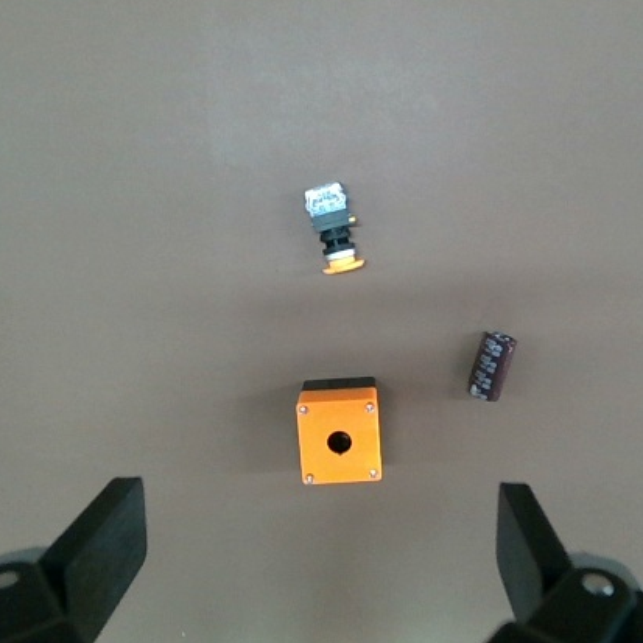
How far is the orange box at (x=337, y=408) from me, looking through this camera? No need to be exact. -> 53 cm.
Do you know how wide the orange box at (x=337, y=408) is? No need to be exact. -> 7 cm.
